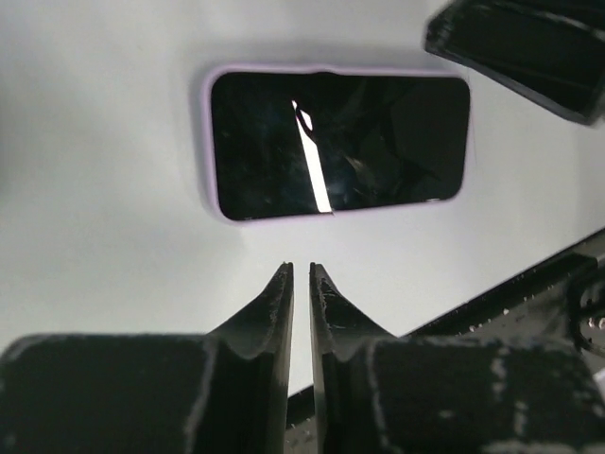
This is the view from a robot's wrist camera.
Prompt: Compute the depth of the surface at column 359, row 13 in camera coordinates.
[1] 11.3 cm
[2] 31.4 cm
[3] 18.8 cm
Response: [3] 18.8 cm

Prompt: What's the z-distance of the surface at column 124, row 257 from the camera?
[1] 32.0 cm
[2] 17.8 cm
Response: [2] 17.8 cm

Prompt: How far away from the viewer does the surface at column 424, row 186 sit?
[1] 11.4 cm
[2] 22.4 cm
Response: [2] 22.4 cm

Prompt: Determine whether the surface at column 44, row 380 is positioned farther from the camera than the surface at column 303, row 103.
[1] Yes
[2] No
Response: [2] No

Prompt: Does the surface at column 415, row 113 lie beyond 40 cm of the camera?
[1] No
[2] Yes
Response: [1] No

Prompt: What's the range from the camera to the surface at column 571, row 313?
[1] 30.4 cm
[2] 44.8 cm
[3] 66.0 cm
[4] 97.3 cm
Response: [1] 30.4 cm

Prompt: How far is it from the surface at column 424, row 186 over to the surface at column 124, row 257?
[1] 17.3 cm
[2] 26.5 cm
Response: [1] 17.3 cm

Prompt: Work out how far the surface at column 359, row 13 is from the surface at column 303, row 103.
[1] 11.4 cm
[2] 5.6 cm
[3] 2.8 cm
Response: [2] 5.6 cm

